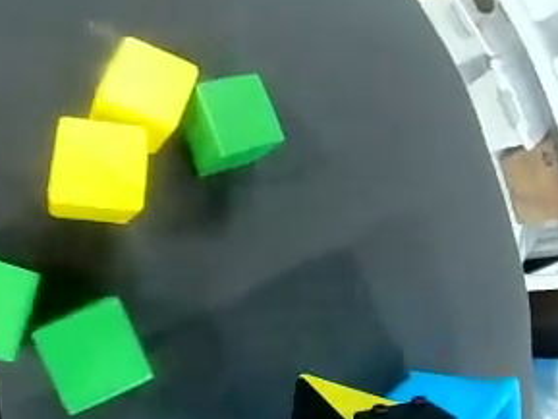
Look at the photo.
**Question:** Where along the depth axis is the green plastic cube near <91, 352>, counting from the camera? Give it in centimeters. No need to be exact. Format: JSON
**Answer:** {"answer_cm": 11}

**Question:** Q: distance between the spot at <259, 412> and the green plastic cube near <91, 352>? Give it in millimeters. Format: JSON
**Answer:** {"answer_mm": 84}

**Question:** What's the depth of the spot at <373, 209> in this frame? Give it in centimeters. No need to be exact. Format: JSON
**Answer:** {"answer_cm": 21}

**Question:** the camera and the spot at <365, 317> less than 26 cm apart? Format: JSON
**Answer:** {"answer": true}

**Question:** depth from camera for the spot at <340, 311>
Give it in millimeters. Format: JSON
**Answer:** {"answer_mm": 185}

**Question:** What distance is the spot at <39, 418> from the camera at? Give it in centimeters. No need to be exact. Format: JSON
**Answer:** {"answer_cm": 12}

